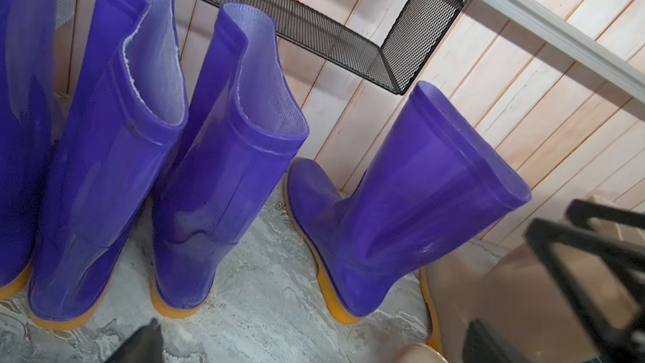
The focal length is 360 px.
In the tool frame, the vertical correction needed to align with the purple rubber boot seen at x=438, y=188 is 11.8 cm down.
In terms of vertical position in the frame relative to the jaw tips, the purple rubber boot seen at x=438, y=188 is further up.
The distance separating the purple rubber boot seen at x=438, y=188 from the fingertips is 28.7 cm.
